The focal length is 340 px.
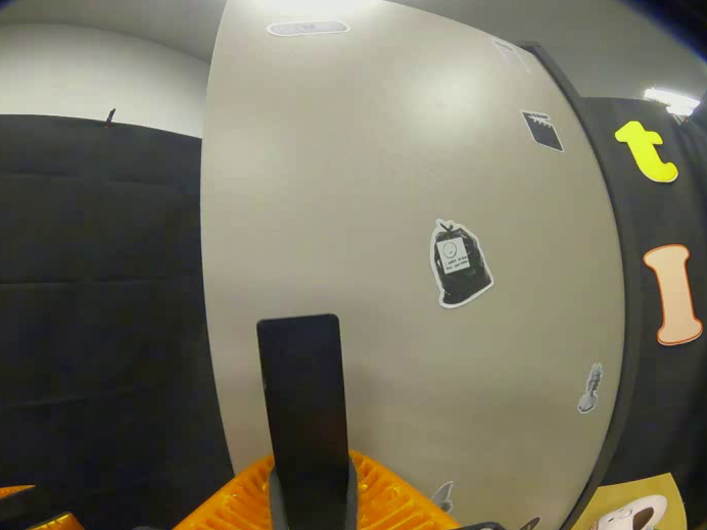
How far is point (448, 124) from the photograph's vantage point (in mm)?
162

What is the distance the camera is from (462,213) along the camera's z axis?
152 mm

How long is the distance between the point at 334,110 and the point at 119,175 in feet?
2.850

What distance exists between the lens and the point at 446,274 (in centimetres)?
14.7

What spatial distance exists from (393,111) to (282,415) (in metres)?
0.176

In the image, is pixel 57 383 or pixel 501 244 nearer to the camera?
pixel 501 244

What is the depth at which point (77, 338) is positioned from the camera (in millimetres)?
541

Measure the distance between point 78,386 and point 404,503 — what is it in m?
0.802

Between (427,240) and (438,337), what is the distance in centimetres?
5.1

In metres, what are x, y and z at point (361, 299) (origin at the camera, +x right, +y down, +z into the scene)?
(0.004, 0.018, 0.147)

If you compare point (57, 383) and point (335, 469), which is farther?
point (57, 383)

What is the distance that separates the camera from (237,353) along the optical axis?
137 mm

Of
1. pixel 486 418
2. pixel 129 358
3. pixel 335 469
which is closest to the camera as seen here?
pixel 335 469

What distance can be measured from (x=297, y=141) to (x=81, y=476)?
892mm

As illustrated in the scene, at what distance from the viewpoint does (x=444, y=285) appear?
5.77 inches

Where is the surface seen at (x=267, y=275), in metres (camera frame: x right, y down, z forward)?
(-0.039, 0.005, 0.146)

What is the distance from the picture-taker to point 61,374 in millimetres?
478

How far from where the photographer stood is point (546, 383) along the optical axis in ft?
0.452

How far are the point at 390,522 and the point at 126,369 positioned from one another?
0.820m

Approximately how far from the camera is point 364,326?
0.145 metres

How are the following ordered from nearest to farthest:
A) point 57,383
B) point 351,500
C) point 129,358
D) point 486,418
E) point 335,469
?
point 351,500, point 335,469, point 486,418, point 57,383, point 129,358

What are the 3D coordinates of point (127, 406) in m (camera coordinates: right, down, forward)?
(-0.553, 0.381, 0.594)

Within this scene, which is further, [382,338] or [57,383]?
[57,383]
